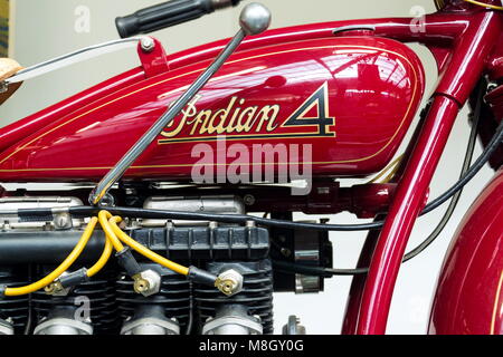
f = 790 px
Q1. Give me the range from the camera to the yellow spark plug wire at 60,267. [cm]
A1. approximately 88.6 cm

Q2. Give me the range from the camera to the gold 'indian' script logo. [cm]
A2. approximately 92.7 cm

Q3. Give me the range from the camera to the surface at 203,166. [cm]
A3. approximately 94.2 cm

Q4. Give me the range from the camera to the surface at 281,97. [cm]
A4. approximately 92.4 cm

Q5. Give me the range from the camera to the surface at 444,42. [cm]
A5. approximately 99.7 cm

